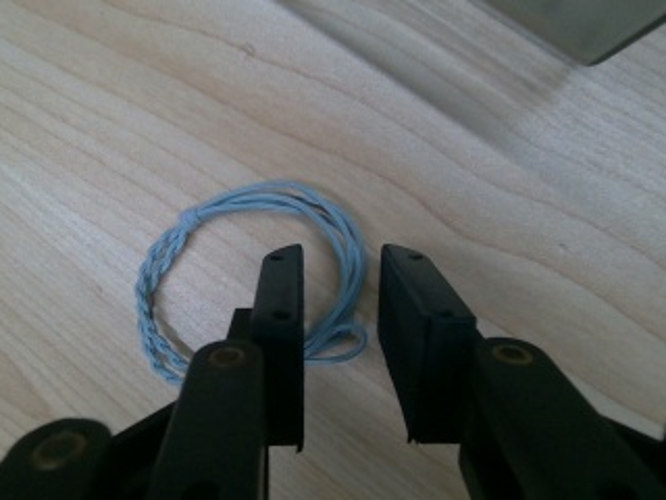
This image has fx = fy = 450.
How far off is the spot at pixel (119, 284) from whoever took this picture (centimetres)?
Roughly 11.8 centimetres
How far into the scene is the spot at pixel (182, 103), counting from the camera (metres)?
Roughly 0.115 metres
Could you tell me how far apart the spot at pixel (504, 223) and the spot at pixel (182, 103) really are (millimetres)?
Roughly 87 millimetres
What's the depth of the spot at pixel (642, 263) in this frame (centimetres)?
Roughly 11.3 centimetres
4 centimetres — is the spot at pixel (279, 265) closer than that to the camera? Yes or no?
No
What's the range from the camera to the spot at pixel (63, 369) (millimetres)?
Roughly 120 millimetres
